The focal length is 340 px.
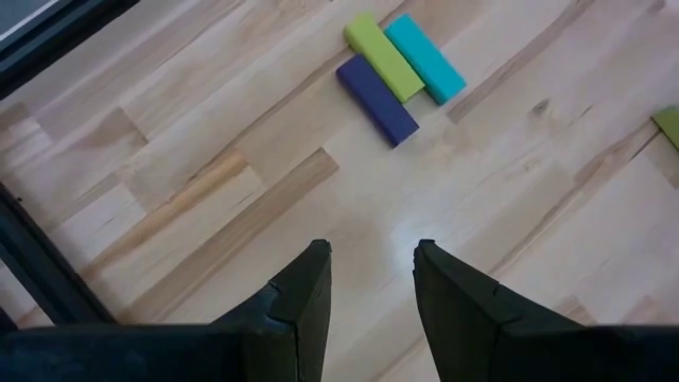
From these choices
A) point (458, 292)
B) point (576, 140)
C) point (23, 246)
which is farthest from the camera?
point (576, 140)

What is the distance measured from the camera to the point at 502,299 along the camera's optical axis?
6.7 cm

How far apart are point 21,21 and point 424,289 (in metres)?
0.344

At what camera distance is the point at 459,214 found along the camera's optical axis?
0.277m

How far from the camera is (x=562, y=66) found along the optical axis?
29.2 centimetres

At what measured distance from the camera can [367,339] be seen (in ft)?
0.872

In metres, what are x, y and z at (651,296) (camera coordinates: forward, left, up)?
(0.280, -0.255, -0.084)

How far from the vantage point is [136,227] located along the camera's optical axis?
262 millimetres

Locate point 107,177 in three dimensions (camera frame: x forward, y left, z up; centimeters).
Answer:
(26.4, 18.2, 1.3)

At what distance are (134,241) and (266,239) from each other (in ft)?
0.331

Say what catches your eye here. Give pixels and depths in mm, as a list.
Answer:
- cyan block [395,73]: 268 mm

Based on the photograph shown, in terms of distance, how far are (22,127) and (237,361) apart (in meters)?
0.334

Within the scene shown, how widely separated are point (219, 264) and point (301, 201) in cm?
8.0

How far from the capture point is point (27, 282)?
0.784 ft

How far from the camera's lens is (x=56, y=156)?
0.861 ft

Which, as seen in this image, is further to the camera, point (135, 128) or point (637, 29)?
point (637, 29)

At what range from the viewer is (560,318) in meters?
0.060

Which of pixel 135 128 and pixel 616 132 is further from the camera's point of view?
pixel 616 132
